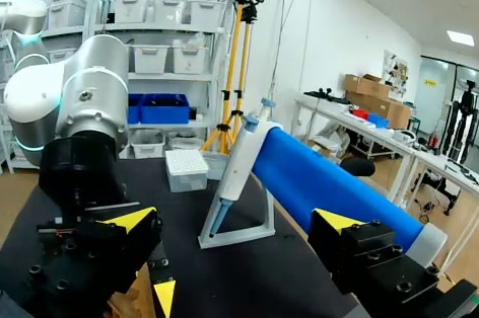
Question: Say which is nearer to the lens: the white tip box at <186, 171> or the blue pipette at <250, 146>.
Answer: That would be the blue pipette.

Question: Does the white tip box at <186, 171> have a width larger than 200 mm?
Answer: No

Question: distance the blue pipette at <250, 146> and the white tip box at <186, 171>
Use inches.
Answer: Best guess: 12.6 in.

